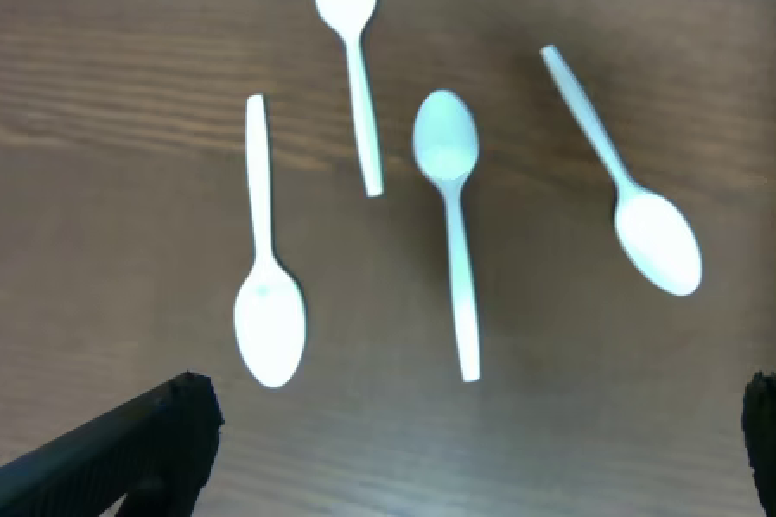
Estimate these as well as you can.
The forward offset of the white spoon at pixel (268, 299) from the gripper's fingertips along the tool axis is 18.2 cm.
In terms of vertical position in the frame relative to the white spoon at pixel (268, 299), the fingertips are further down.
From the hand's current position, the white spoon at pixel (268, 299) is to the left.
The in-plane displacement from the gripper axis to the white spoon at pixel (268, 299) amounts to 11.2 cm left and 10.9 cm down.
